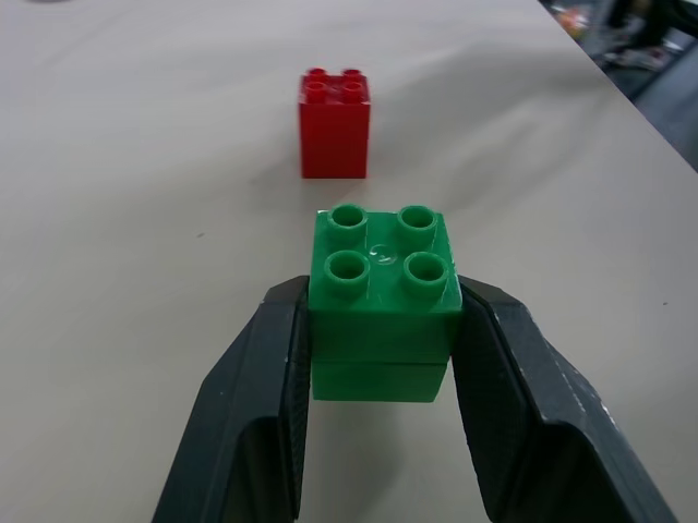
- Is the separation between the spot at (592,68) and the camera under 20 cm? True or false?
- False
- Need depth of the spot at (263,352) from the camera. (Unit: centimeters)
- The spot at (263,352) lies at roughly 6.9 cm from the camera.
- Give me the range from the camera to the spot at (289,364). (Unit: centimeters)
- From where the picture was taken, the spot at (289,364) is about 6.7 cm away.
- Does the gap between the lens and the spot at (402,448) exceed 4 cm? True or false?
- True
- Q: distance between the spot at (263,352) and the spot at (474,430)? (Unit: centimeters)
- Measured in 3D, the distance from the spot at (263,352) to the spot at (474,430) is 4.2 cm.
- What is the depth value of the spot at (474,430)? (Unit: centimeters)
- Judging by eye, the spot at (474,430) is 7.9 cm from the camera.
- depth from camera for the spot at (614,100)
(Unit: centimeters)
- From the viewpoint of this photo, the spot at (614,100) is 26.9 cm away.
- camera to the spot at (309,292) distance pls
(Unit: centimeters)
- From where the picture was taken, the spot at (309,292) is about 9.0 cm away.
